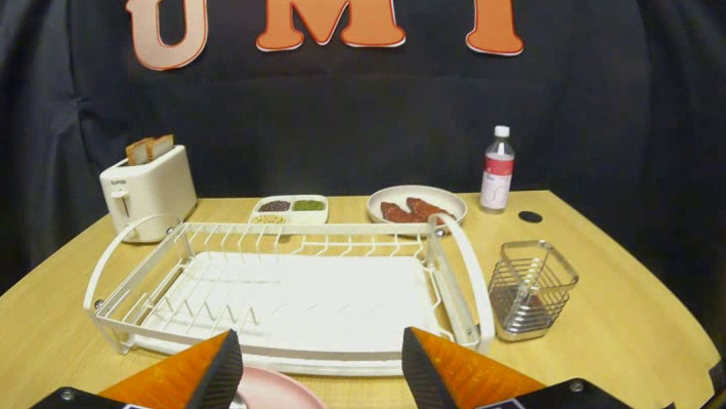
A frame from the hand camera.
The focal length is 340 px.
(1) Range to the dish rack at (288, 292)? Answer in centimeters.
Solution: About 42.3 cm
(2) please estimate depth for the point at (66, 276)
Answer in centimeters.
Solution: About 40.6 cm
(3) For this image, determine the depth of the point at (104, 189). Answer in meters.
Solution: About 0.464 m
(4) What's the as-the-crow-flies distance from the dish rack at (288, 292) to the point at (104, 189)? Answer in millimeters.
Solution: About 393 mm
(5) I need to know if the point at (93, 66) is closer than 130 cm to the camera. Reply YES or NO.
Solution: YES
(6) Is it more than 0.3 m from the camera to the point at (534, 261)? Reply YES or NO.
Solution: YES
